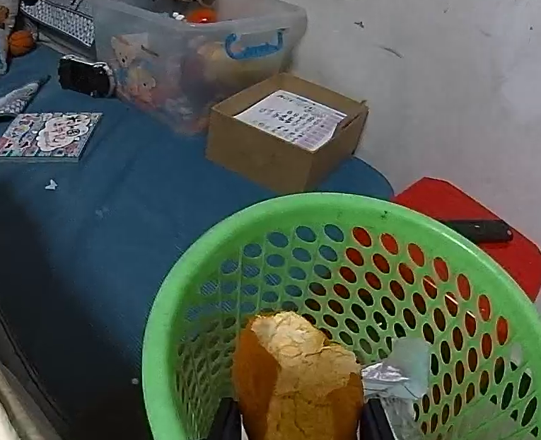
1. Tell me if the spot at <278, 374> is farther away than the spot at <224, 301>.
nope
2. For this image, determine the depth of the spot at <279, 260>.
I'd say 33.0 centimeters.
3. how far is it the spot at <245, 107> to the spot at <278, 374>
That's roughly 79.0 centimeters.
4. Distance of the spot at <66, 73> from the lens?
Looks like 94.9 centimeters.
